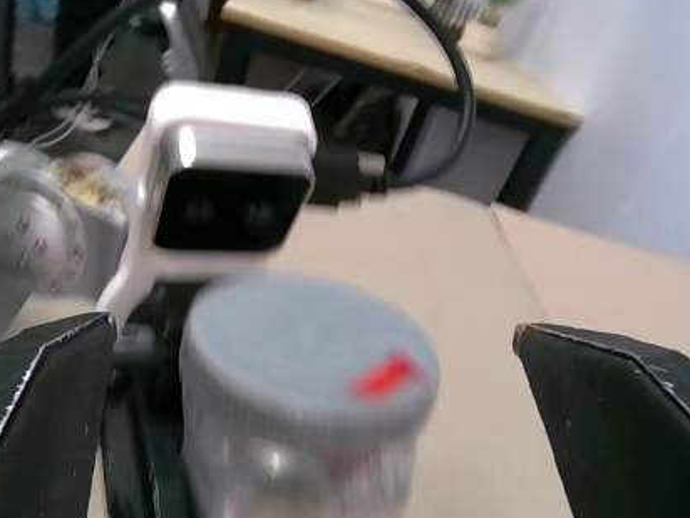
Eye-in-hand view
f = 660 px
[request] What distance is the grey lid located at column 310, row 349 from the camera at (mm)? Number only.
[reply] 115
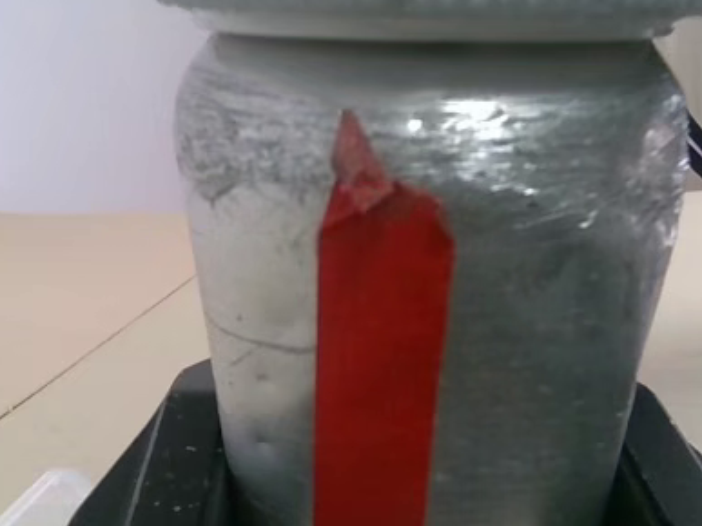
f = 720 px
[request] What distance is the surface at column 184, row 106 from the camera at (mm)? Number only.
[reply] 63
